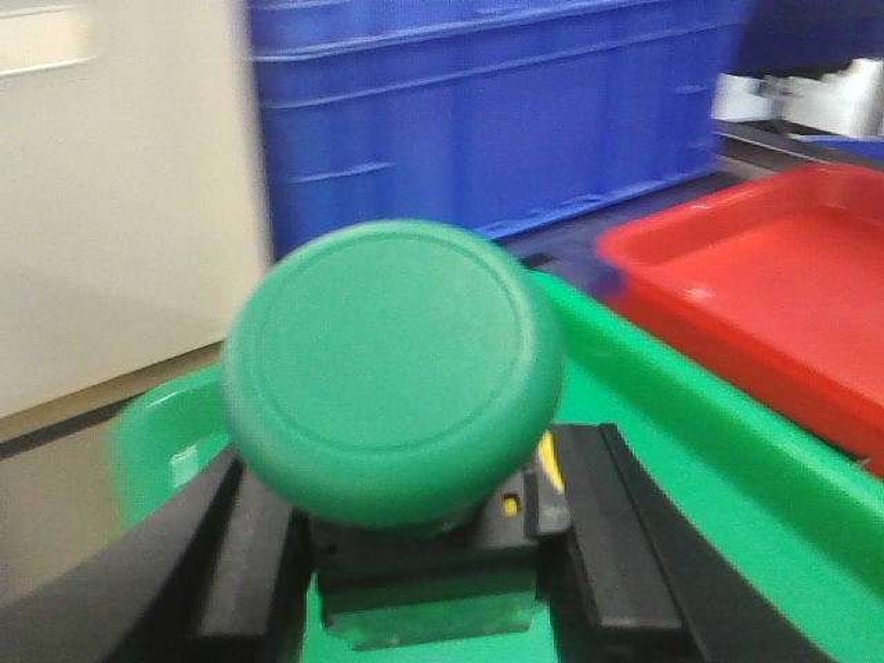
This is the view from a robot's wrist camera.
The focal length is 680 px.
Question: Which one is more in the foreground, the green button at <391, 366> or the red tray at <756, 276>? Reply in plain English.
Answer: For the green button at <391, 366> versus the red tray at <756, 276>, closer to the camera is the green button.

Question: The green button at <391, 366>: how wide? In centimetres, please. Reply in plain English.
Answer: The real-world width of the green button at <391, 366> is close to 3.6 centimetres.

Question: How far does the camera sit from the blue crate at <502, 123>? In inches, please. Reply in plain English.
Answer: The distance between the lens and the blue crate at <502, 123> is 19.6 inches.

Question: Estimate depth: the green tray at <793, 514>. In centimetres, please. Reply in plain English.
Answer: In this image, the depth of the green tray at <793, 514> is roughly 27.7 centimetres.

